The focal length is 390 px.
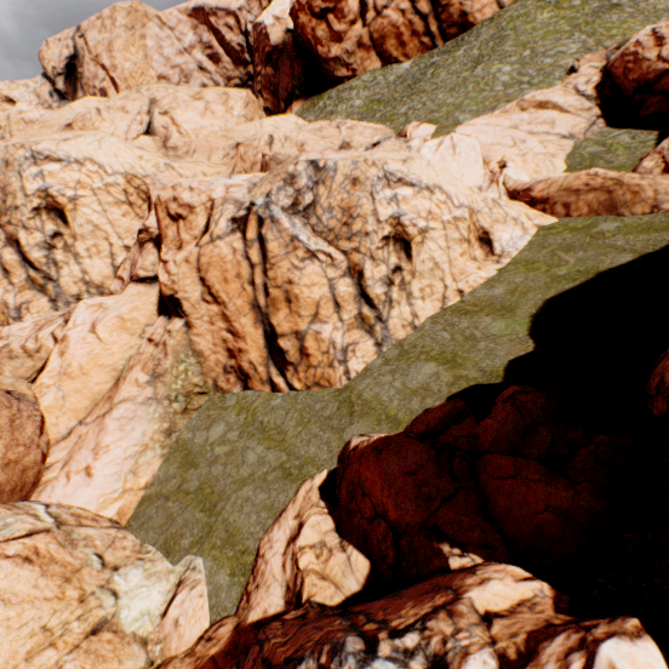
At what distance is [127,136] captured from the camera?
140 ft

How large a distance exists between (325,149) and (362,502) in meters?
26.3

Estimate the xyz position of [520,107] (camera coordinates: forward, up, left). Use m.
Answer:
(25.82, 14.96, -12.25)

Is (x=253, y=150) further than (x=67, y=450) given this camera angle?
Yes

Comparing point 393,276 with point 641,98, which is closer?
point 393,276

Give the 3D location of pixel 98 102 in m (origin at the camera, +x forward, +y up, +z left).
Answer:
(48.52, 29.21, 29.71)

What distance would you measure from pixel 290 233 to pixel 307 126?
23.6 m

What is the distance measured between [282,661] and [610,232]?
1813 centimetres

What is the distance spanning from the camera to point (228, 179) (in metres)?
18.6

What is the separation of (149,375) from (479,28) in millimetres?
48226

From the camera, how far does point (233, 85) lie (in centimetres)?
6833

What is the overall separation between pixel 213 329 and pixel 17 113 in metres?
94.9

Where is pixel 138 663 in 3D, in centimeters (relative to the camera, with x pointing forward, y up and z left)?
(972, -835, 496)

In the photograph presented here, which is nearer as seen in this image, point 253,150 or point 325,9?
point 253,150

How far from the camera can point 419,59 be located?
44.6 metres

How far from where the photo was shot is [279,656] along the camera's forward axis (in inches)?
208

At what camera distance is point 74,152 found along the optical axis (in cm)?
2807

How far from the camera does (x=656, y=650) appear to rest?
12.6ft

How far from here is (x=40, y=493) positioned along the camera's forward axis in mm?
15199

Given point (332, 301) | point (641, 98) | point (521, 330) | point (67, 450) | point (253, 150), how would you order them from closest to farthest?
1. point (521, 330)
2. point (332, 301)
3. point (67, 450)
4. point (641, 98)
5. point (253, 150)

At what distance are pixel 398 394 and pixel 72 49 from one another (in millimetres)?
100228

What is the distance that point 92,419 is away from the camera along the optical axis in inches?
679

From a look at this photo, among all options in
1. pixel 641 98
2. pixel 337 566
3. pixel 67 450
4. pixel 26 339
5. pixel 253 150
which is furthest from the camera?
pixel 253 150
